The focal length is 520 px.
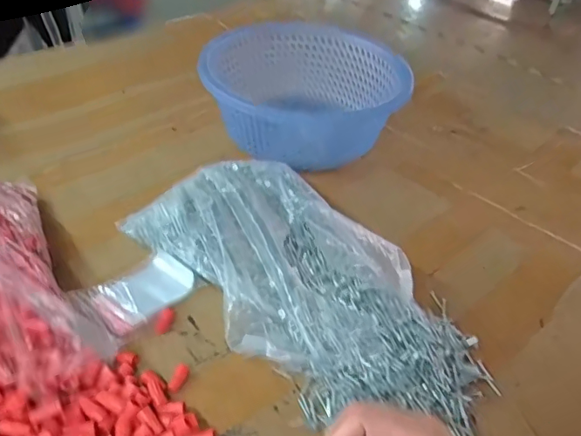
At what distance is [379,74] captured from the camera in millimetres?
757

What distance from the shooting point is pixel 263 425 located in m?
0.411

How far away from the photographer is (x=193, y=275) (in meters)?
0.517

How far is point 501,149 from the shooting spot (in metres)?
0.736

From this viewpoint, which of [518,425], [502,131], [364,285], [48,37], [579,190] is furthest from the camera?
[48,37]

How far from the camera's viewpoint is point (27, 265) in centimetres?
45.5

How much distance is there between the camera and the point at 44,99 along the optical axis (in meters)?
0.768

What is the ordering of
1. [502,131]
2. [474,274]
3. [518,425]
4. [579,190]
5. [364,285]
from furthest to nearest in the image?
[502,131], [579,190], [474,274], [364,285], [518,425]

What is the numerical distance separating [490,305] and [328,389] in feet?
0.639

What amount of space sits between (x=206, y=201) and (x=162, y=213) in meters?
0.046

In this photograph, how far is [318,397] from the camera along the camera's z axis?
430mm

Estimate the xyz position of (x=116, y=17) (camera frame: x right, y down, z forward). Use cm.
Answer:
(-73.9, -85.0, 222.8)

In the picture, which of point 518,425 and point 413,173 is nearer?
point 518,425

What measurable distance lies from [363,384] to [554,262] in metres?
0.289

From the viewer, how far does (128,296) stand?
479mm

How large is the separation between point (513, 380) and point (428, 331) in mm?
84

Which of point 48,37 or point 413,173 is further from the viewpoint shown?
point 48,37

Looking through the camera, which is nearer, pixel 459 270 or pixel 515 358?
pixel 515 358

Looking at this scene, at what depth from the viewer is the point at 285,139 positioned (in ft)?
2.276

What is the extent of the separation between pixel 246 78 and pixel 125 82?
7.82 inches

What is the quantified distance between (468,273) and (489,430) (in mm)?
171

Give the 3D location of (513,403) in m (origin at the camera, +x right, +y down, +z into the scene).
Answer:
(0.188, 0.156, 0.443)

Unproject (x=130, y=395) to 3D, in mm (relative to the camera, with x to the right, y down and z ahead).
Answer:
(-123, 137, 404)
